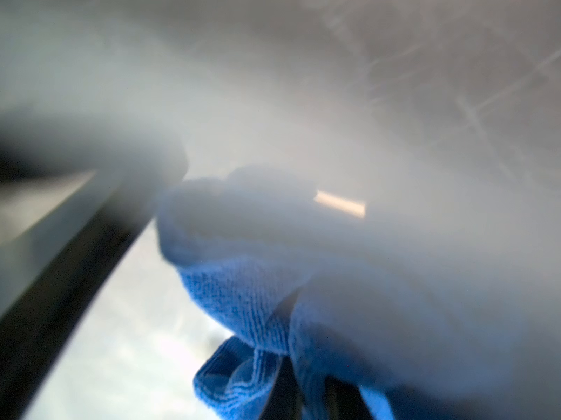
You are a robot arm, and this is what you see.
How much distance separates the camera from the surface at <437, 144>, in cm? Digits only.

7.7

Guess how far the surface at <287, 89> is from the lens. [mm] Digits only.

85

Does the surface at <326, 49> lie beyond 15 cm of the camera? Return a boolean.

false

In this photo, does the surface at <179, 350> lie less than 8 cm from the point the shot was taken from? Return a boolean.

false

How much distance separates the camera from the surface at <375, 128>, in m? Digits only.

0.081

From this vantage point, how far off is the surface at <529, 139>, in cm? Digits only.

6.9

